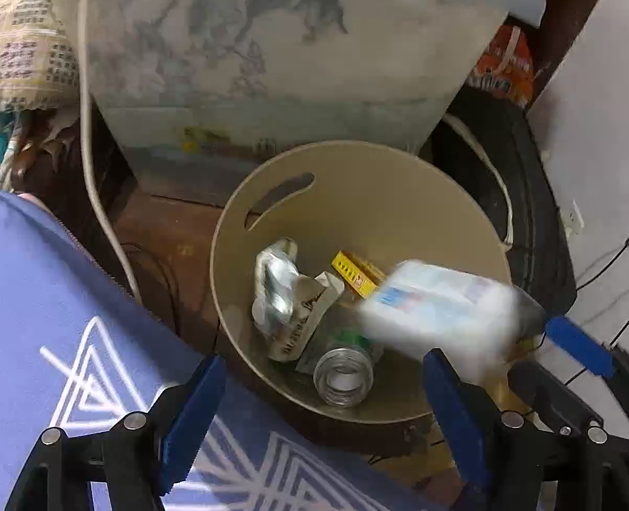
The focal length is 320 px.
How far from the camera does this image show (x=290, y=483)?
120 millimetres

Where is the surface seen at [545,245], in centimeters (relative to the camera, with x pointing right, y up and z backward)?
(44.8, 2.7, -50.9)

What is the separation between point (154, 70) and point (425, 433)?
50.3cm

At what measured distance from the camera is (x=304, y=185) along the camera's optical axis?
288mm

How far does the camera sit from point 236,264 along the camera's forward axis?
0.224m

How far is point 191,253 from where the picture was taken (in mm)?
432

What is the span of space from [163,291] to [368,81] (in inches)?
14.16

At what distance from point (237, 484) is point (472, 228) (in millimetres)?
247

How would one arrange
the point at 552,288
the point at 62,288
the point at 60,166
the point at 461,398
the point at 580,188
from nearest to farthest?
the point at 461,398
the point at 62,288
the point at 60,166
the point at 552,288
the point at 580,188

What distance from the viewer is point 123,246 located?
42.8 cm

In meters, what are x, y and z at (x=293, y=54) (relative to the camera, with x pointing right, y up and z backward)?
(-0.018, 0.162, -0.222)

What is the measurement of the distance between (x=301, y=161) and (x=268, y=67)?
0.291 ft

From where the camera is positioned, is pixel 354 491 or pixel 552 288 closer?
pixel 354 491

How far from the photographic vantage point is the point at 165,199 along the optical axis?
464 mm

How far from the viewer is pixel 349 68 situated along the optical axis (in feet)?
0.755

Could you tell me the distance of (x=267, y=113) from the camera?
0.283m

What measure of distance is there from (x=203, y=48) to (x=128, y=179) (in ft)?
1.118

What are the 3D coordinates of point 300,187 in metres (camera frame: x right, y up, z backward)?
(-0.013, 0.061, -0.286)

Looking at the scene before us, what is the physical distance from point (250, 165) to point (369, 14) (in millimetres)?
216

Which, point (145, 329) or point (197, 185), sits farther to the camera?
point (197, 185)

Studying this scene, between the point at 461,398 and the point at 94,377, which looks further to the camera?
the point at 94,377

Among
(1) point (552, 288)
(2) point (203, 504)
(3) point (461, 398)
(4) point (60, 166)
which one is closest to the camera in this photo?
(3) point (461, 398)

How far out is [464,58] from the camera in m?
0.214
